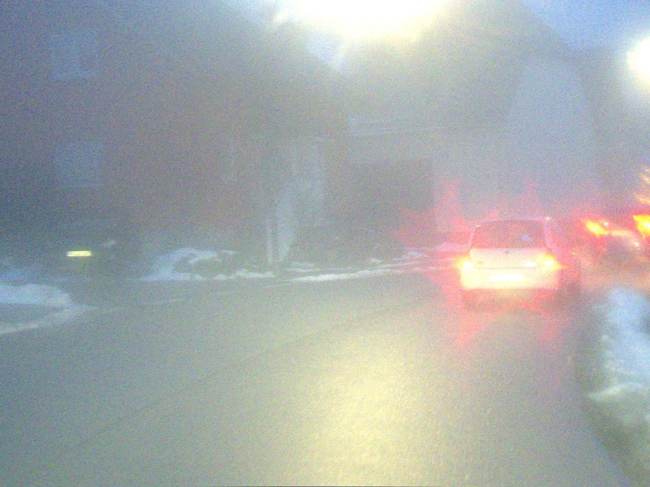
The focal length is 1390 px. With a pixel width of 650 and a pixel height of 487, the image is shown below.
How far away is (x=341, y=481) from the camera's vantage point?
8126mm

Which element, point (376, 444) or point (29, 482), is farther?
point (376, 444)

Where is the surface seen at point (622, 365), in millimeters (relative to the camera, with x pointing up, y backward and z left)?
(-1117, -12817, -2733)

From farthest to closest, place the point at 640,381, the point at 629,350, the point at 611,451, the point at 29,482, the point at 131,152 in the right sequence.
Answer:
the point at 131,152, the point at 629,350, the point at 640,381, the point at 611,451, the point at 29,482

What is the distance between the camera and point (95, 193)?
3598 cm

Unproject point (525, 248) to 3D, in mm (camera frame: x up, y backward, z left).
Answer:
(-74, -21092, -3039)

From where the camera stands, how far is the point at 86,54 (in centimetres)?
3627

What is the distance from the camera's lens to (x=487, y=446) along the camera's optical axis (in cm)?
934

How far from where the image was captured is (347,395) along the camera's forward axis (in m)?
12.0

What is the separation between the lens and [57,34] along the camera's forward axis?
36.4m

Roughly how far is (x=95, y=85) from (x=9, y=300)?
15172 mm

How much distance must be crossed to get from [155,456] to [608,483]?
9.17 ft

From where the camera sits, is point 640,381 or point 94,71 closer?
point 640,381

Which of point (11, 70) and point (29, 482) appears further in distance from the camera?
point (11, 70)

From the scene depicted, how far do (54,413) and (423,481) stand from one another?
3.67 meters

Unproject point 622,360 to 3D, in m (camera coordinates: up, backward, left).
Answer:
(-1.13, -13.47, -2.87)

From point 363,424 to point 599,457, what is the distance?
1.90 meters

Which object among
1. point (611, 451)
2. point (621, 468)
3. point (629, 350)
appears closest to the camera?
point (621, 468)

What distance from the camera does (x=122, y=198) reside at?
35.8 meters

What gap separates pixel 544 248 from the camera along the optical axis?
829 inches

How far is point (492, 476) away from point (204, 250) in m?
22.5

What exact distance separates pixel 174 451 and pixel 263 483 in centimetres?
111

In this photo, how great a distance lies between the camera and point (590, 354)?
15.0m
